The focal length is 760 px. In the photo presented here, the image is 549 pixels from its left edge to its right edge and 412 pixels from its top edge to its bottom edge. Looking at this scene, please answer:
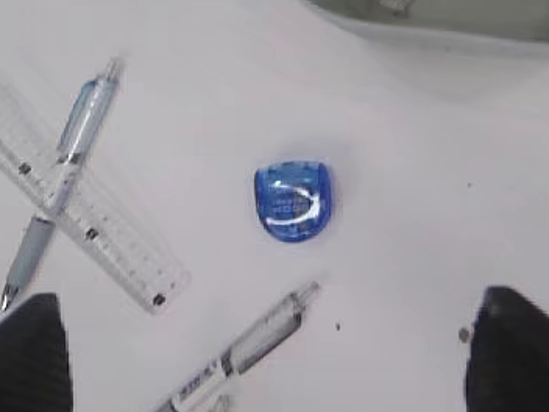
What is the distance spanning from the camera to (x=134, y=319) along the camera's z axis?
16.14 inches

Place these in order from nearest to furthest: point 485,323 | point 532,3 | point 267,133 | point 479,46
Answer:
point 485,323 → point 479,46 → point 532,3 → point 267,133

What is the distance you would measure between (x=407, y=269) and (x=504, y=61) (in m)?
0.11

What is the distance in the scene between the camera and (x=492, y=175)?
0.37 metres

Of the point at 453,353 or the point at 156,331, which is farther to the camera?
the point at 156,331

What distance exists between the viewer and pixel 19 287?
418mm

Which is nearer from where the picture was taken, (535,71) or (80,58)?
(535,71)

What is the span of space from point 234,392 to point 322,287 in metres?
0.07

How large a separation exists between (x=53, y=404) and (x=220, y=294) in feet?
0.95

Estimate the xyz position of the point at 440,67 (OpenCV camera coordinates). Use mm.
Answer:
(82, -68, 373)

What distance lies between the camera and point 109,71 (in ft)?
1.34

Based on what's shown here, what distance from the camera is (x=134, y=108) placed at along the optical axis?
1.338 ft

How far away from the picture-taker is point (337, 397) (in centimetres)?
38.8

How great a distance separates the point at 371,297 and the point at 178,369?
4.25 inches

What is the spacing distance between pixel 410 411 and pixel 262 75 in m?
0.18

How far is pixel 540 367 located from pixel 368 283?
29.1 centimetres

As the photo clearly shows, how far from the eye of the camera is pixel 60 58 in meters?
0.42

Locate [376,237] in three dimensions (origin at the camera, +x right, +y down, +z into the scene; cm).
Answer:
(5.1, 1.6, 38.2)

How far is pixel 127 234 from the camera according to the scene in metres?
0.41

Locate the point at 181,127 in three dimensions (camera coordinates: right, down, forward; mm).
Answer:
(-49, -42, 402)

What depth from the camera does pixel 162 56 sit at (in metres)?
0.40

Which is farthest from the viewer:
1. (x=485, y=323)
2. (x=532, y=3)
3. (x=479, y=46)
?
(x=532, y=3)

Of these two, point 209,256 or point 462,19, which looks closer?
point 462,19
